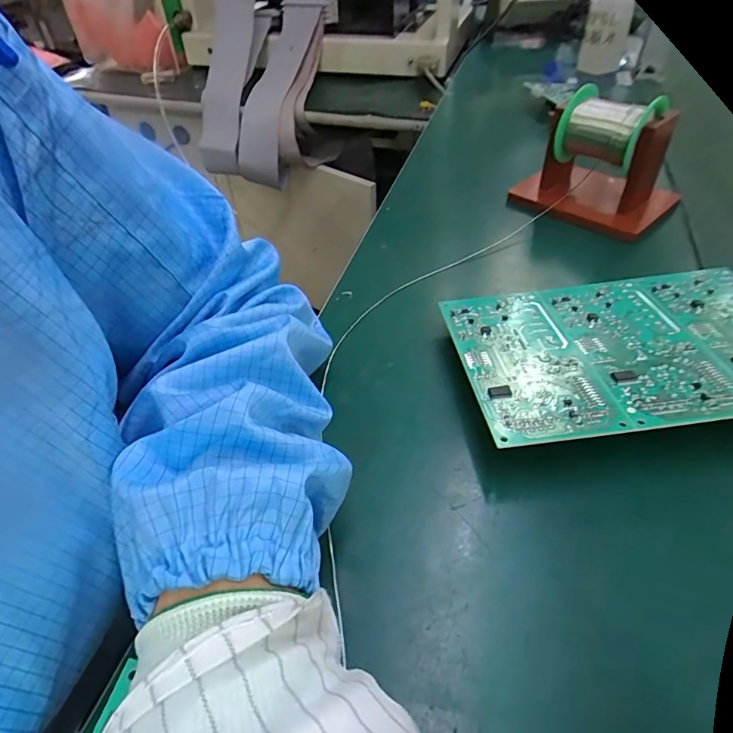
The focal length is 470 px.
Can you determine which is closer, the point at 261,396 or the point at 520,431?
the point at 261,396

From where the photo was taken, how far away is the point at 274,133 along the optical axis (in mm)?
975

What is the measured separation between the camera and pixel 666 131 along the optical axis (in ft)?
1.347

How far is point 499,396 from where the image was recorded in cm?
27.7

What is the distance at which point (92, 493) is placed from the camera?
0.621 feet

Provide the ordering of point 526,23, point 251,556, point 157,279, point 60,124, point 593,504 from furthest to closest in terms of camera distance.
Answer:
point 526,23 → point 593,504 → point 157,279 → point 60,124 → point 251,556

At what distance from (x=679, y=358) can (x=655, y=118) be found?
0.247 metres

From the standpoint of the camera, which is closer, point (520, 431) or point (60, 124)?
point (60, 124)

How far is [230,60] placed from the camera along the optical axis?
1074 mm

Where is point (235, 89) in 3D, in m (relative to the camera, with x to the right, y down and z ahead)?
(-0.305, -0.644, 1.093)

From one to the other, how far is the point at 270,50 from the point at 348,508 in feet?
3.748

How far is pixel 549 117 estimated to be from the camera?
0.677 meters

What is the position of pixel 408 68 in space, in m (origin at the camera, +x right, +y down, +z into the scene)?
(0.089, -0.629, 0.992)

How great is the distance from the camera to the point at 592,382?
11.06 inches

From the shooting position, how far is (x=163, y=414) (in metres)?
0.200

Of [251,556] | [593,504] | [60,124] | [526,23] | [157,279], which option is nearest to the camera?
[251,556]

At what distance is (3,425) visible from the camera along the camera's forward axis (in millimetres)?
167

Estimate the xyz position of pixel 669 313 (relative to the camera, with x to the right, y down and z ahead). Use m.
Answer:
(0.212, -0.037, 0.328)

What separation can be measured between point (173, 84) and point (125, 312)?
3.791 ft

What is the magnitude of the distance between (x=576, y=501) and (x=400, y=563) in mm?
101

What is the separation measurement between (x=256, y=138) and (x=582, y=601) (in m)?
1.049

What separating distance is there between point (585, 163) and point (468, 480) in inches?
15.58
